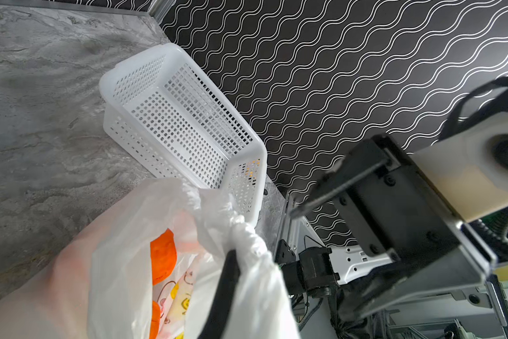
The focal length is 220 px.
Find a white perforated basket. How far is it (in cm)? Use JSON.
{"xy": [173, 121], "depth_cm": 52.5}
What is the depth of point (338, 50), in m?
0.584
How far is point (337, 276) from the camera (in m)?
0.453
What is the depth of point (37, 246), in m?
0.257
